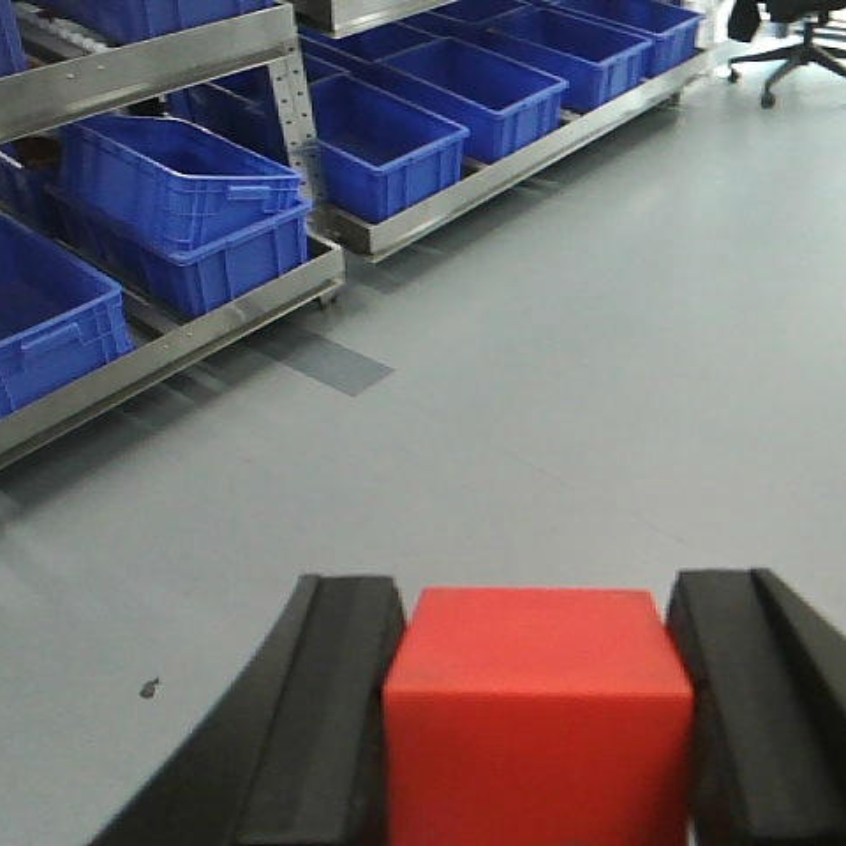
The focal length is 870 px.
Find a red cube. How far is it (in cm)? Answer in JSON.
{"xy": [538, 705], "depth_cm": 9.4}
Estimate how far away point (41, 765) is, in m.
1.230
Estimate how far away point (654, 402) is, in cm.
187.3
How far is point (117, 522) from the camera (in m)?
1.630
